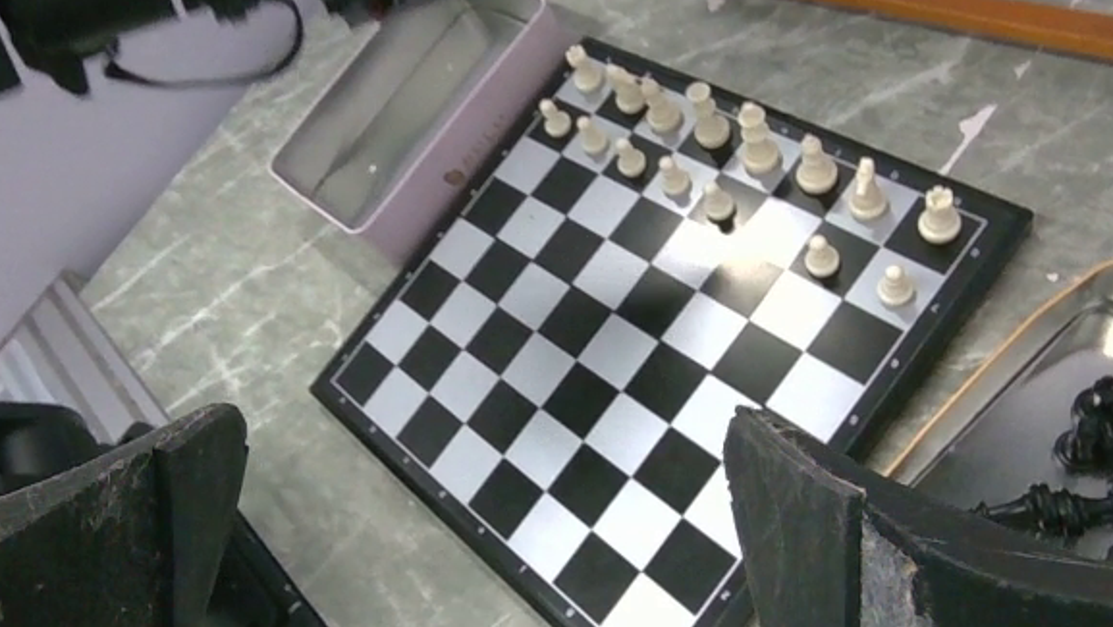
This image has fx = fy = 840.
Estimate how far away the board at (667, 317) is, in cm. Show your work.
Real size ~ 28.0 cm
Edge pixels: (487, 561), (810, 126)
Size in the image = sqrt((810 - 487)**2 + (561 - 126)**2) = 542 px
Depth = focal length * real size / size in the image = 840 * 28.0 / 542 = 43.4 cm
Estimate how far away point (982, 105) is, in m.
0.421
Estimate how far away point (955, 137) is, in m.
0.420
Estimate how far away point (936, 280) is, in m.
0.380
